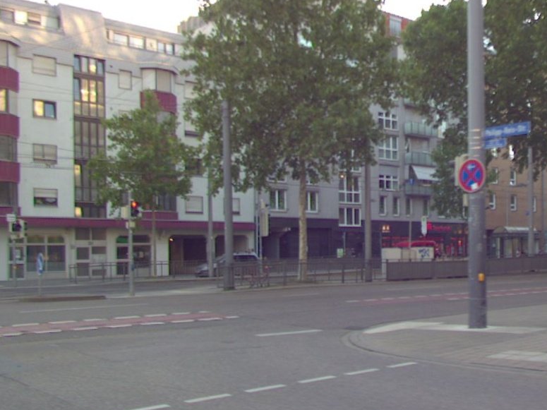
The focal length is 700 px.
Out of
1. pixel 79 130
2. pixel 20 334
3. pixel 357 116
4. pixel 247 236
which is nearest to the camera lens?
pixel 20 334

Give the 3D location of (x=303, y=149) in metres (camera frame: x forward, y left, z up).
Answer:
(25.03, -1.14, 1.87)

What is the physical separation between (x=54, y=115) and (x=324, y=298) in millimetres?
31789

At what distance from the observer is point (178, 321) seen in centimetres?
1613

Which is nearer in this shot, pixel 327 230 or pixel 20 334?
pixel 20 334

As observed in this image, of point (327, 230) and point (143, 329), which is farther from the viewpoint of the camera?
point (327, 230)

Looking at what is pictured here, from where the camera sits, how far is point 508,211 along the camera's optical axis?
7588 centimetres

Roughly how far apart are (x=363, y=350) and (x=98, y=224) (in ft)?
130

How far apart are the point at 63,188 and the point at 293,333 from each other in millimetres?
37162

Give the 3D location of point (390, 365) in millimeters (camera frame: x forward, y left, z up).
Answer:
(9160, -1570, -2086)

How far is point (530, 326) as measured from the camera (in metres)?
12.9

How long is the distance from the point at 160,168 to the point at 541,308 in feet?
78.8

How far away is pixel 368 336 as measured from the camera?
42.2 feet

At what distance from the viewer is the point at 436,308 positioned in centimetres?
1881

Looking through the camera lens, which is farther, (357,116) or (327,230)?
(327,230)

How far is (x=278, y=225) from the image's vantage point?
5796cm

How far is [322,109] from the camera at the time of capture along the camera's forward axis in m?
27.6

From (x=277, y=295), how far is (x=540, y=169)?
88.7 feet

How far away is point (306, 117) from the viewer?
81.1 ft

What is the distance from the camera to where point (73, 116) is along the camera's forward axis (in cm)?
4931

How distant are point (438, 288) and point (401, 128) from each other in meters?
41.3

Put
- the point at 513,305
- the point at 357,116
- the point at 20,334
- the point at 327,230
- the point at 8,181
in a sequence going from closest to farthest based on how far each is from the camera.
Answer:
the point at 20,334, the point at 513,305, the point at 357,116, the point at 8,181, the point at 327,230

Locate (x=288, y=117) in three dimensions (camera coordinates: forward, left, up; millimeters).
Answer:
(27308, -667, 3220)
